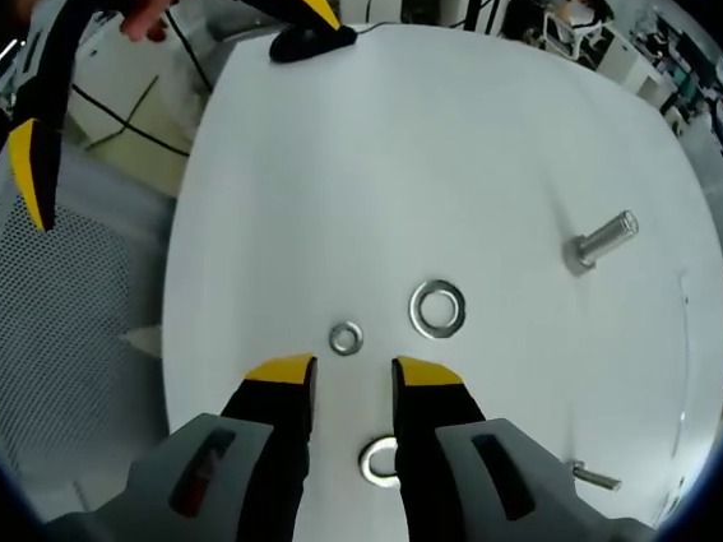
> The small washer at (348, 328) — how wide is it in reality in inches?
About 0.7 inches
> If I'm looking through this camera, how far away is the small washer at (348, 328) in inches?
About 5.8 inches
